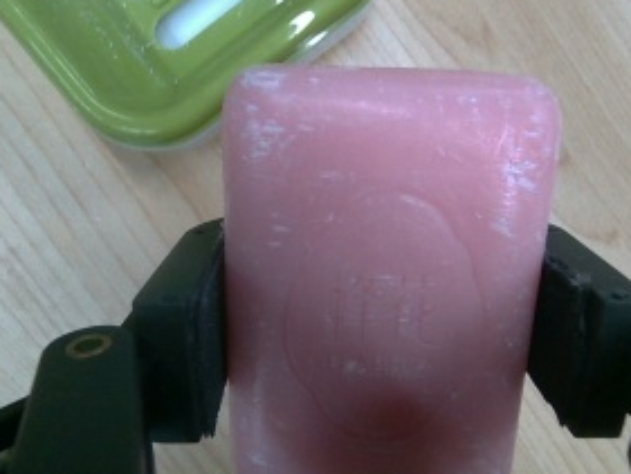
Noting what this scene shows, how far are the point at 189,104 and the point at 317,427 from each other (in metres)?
0.079

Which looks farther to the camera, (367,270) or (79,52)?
(79,52)

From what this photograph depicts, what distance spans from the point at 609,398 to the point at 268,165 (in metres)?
0.062

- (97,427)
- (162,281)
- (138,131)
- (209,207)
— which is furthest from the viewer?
(209,207)

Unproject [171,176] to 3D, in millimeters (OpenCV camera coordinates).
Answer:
(-45, -19, 155)

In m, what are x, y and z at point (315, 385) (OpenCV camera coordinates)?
(0.000, 0.024, 0.078)

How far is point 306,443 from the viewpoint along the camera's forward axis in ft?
0.262

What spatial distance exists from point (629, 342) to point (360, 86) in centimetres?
5.4

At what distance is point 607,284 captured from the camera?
0.235 feet

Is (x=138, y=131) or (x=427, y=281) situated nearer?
(x=427, y=281)

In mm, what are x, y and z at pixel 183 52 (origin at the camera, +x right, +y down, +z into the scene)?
(-35, -49, 131)

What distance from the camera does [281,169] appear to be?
7.0 centimetres

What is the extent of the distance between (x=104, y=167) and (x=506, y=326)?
12.9 centimetres

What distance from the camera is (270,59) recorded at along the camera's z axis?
0.120m

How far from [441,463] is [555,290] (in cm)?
3.4

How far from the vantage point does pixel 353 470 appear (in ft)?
0.264

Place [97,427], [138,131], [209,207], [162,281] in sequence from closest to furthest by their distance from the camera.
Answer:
1. [97,427]
2. [162,281]
3. [138,131]
4. [209,207]

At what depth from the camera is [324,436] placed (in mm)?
79

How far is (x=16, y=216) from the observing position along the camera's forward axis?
0.156 meters

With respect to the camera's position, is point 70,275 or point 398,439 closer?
point 398,439

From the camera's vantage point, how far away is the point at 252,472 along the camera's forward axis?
3.25 inches

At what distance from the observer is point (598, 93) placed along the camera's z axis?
0.525ft

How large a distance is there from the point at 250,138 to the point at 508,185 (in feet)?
0.123
